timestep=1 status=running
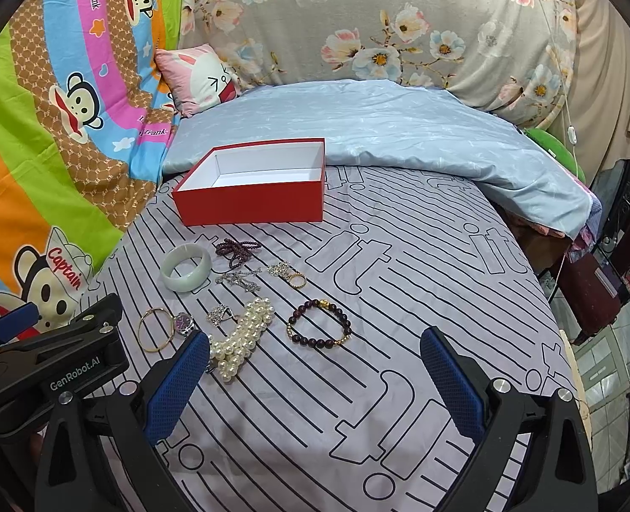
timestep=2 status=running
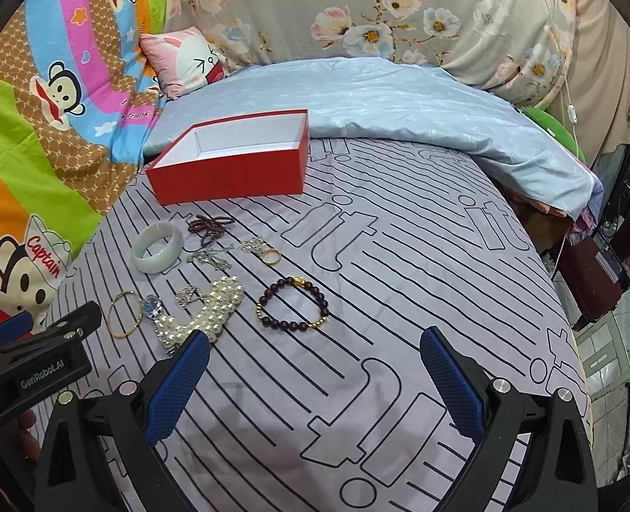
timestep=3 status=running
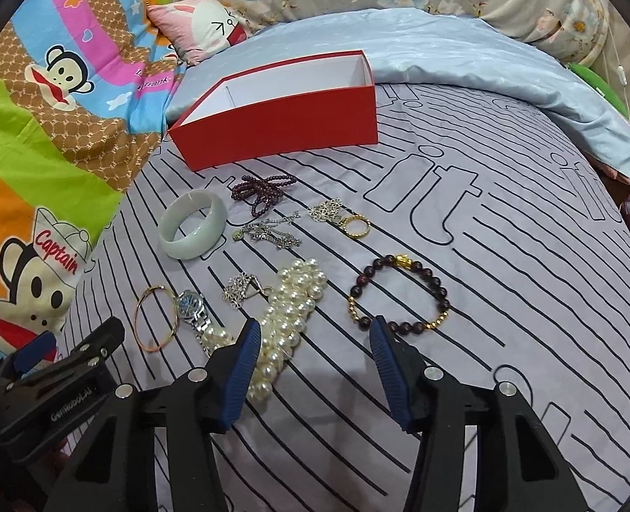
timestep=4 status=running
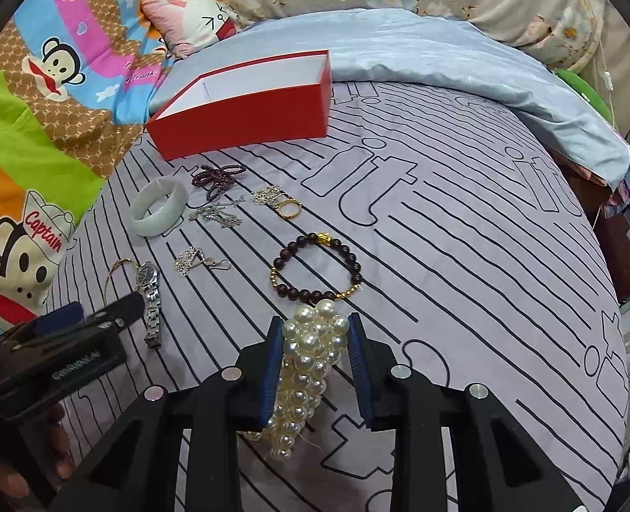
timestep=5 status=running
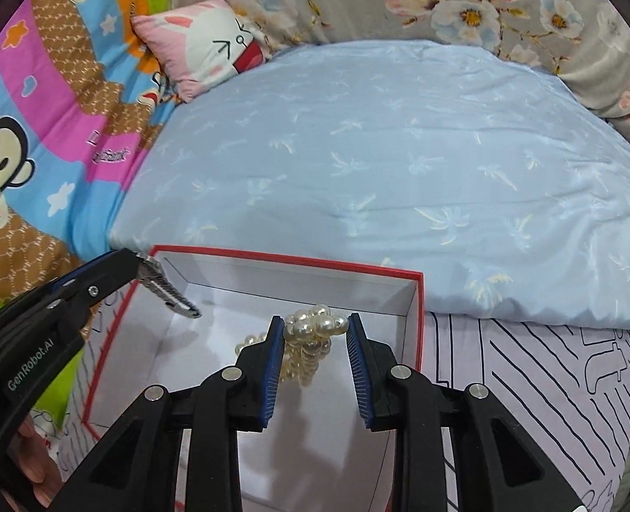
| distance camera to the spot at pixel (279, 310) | 22 centimetres |
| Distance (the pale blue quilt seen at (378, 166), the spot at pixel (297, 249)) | 13 centimetres |
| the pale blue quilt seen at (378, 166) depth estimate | 26 centimetres |
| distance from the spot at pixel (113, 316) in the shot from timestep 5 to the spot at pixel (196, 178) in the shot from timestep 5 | 21 centimetres |
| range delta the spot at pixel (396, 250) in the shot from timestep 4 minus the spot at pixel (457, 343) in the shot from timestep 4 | 4 centimetres |
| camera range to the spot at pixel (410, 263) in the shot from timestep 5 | 19 centimetres |
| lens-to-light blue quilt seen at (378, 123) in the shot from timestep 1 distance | 62 centimetres |
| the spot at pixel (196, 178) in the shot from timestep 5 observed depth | 31 centimetres |
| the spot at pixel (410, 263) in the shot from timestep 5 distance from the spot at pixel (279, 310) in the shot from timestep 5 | 12 centimetres |
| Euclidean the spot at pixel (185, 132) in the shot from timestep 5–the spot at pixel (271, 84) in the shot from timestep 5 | 22 centimetres |
